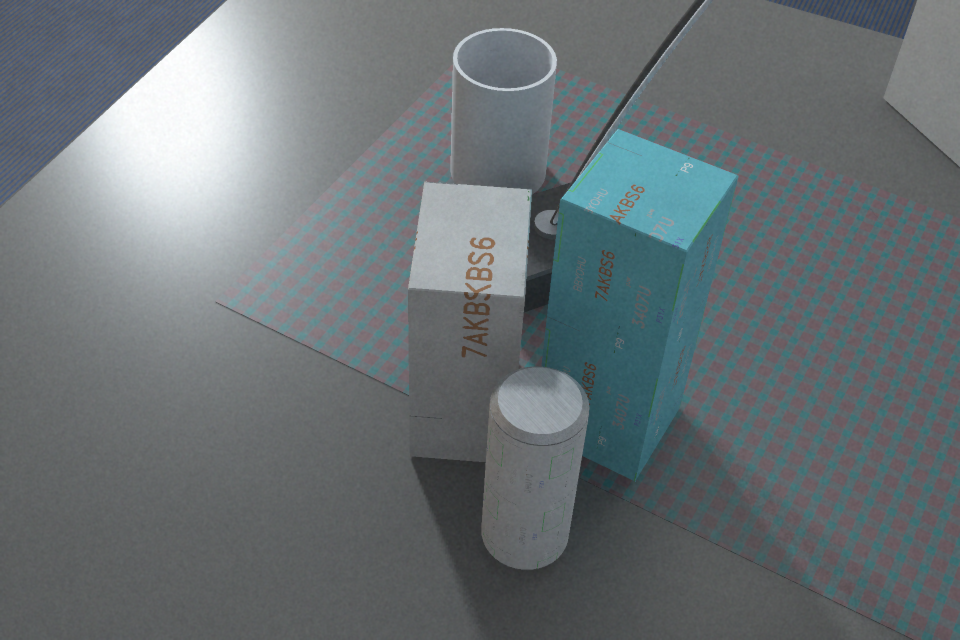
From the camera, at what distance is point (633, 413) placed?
2.429 ft

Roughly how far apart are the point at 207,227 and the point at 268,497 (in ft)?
0.818

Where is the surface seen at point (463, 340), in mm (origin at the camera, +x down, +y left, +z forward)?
(12, 9, 704)

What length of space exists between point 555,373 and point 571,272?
0.194 feet

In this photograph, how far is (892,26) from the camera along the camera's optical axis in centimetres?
255.9

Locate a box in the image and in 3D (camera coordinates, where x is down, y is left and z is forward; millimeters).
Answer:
(464, 313), at (-4, 9, 687)

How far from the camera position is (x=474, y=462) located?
2.597 feet

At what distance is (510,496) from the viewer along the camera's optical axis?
26.91 inches

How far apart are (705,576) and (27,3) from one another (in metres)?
2.200

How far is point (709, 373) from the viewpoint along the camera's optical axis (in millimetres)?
847

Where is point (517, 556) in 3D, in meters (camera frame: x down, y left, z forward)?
(0.139, -0.022, 0.725)

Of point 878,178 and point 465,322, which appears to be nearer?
point 465,322

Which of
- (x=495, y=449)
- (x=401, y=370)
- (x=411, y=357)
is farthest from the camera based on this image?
(x=401, y=370)

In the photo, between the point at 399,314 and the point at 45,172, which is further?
the point at 45,172

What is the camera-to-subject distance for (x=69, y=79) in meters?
2.346

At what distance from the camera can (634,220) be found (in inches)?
25.40

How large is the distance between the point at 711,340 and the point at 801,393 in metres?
0.072

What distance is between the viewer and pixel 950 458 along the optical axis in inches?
31.74
